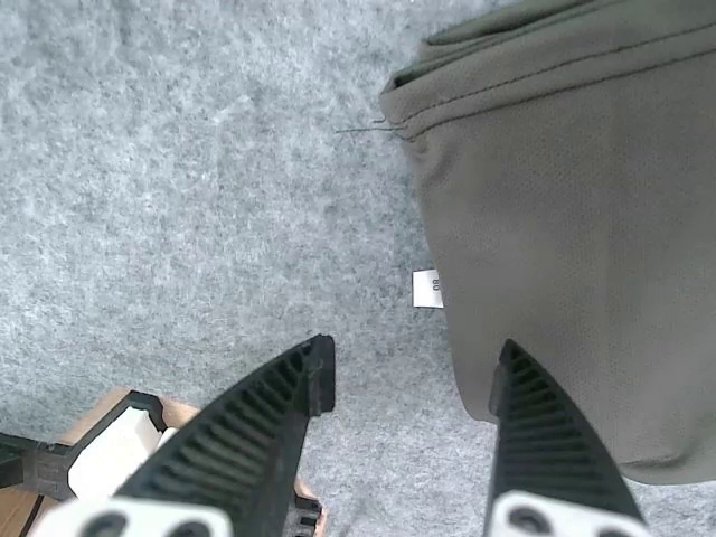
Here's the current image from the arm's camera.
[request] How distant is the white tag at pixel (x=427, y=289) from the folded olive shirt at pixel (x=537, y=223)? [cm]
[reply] I'd say 4.8 cm.
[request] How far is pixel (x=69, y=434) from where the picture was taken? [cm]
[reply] Pixel (x=69, y=434) sits about 26.8 cm away.
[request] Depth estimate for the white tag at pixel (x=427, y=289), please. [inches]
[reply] Maybe 7.7 in.
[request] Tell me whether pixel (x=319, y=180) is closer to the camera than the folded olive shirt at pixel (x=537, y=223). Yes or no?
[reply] No
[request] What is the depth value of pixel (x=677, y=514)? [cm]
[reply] It's about 27.6 cm away.
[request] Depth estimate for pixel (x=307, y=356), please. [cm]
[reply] Maybe 12.3 cm.
